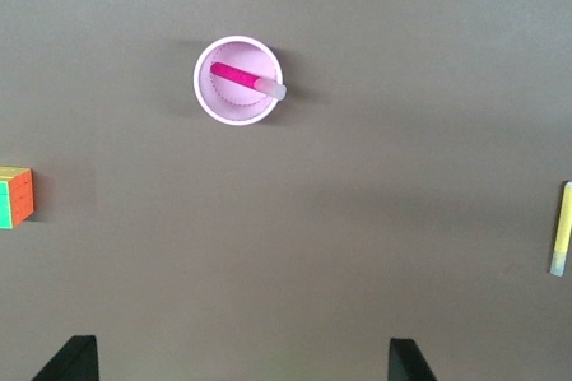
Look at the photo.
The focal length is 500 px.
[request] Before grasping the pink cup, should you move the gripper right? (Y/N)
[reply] N
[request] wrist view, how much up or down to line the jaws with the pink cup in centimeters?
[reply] 11.6 centimeters up
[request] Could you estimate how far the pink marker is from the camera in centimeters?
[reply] about 50.1 centimeters
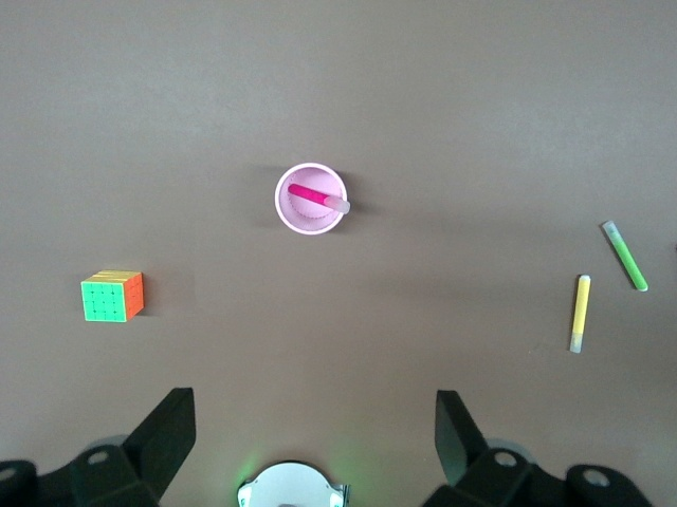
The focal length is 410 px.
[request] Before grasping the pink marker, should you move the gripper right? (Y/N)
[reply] N
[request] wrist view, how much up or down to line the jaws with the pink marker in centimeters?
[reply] 12.0 centimeters up
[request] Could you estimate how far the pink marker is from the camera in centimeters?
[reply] about 57.0 centimeters
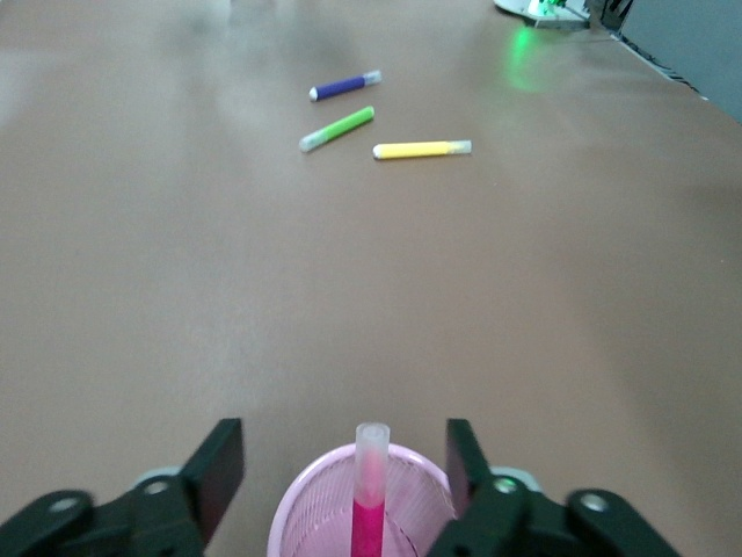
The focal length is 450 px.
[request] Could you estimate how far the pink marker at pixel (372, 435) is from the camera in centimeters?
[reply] about 20.7 centimeters
